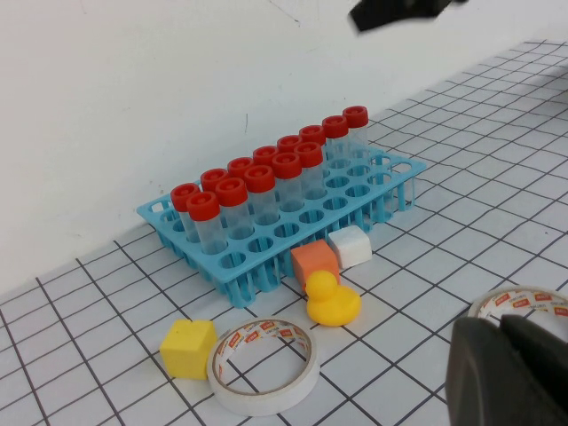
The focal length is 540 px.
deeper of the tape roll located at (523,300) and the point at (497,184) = point at (497,184)
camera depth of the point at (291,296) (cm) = 51.8
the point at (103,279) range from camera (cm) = 59.4
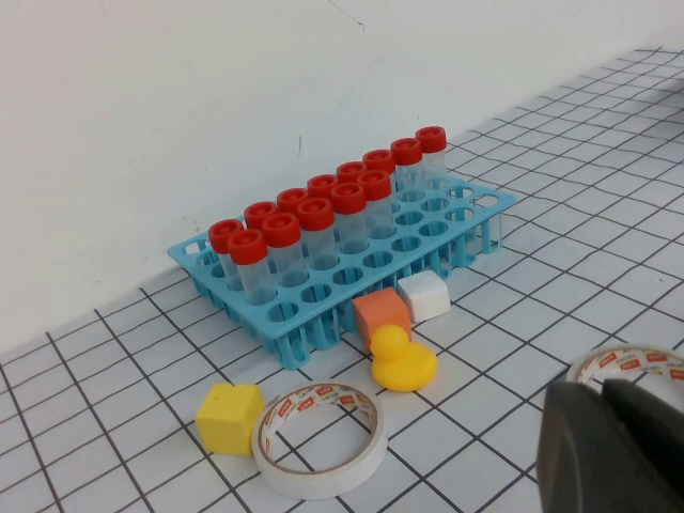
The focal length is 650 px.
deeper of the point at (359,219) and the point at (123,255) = point at (123,255)
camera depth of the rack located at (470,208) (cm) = 60.2
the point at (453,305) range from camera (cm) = 56.1
